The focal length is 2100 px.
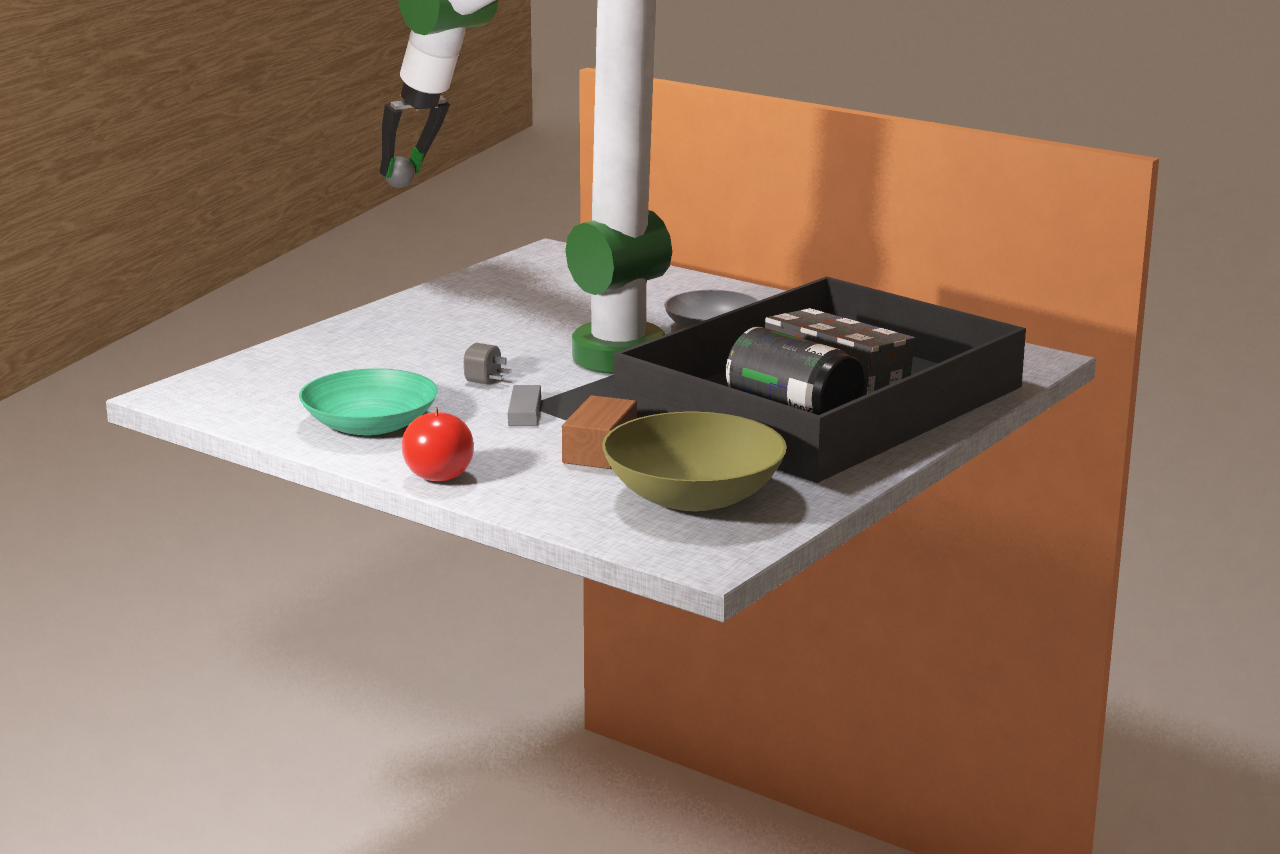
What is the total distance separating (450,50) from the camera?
2.736 meters

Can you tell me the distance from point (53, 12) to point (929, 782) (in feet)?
9.686

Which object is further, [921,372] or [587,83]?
[587,83]

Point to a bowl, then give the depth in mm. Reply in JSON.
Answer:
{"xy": [368, 399], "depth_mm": 2456}

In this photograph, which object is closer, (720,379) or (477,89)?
(720,379)

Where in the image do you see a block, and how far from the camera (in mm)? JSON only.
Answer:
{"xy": [524, 405], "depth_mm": 2416}

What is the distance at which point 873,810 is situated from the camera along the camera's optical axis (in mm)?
3194

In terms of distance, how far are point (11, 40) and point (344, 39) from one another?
152.4 cm

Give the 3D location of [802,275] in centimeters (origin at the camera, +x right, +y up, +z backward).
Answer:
(23.1, 21.5, -297.6)

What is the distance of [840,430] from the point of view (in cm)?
226.1

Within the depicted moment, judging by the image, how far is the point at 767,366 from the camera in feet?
7.844

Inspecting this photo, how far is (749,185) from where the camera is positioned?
2.983 m

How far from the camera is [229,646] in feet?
12.420

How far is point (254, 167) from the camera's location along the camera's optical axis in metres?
5.816

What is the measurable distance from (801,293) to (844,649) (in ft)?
2.318

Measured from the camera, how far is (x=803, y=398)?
2.360m

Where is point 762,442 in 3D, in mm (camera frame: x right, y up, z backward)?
(132, -17, -2251)

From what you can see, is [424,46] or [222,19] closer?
[424,46]

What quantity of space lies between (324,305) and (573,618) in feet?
6.463
